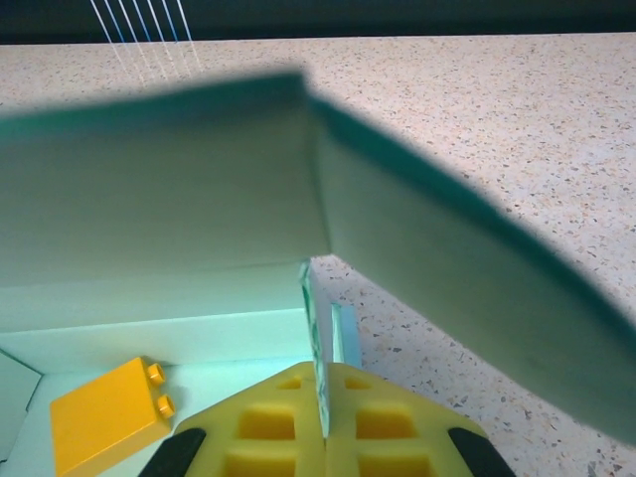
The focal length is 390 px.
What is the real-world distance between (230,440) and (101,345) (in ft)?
0.438

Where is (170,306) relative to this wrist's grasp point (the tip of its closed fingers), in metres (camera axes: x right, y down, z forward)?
(-0.056, -0.011, 0.050)

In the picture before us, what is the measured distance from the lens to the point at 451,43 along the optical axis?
37.6cm

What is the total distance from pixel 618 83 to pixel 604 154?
3.87 inches

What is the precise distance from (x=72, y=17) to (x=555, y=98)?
54.5 centimetres

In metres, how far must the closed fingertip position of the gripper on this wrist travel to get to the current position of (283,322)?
0.062

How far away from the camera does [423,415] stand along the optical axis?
2.64 inches

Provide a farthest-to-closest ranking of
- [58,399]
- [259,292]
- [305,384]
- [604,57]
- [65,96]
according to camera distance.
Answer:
[65,96] > [604,57] > [58,399] > [259,292] > [305,384]

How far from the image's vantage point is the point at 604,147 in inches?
10.02

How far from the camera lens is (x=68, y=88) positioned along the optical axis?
0.392 m

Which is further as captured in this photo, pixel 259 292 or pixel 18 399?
pixel 18 399

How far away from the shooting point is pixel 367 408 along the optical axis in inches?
2.77

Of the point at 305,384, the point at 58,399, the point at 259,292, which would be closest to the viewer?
the point at 305,384

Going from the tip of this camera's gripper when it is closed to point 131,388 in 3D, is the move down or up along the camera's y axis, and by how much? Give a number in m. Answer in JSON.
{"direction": "down", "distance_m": 0.026}

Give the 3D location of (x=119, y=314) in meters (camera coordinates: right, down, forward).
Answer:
(-0.076, 0.027, 0.147)

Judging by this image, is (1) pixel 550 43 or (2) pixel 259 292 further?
(1) pixel 550 43

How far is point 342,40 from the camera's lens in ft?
1.326

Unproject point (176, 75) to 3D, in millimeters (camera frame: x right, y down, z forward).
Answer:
(-144, -169, 389)

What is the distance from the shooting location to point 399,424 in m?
0.071

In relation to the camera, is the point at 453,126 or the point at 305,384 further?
the point at 453,126

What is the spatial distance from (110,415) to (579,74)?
398 mm

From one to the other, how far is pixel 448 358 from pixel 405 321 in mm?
25

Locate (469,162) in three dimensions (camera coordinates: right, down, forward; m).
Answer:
(0.100, -0.053, 0.257)

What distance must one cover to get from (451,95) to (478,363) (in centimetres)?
22.7

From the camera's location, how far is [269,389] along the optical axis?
0.078 meters

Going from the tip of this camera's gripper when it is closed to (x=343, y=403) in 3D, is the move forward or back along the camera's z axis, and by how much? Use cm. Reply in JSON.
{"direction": "back", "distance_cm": 2.2}

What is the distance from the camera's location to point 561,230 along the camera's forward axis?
21.3 centimetres
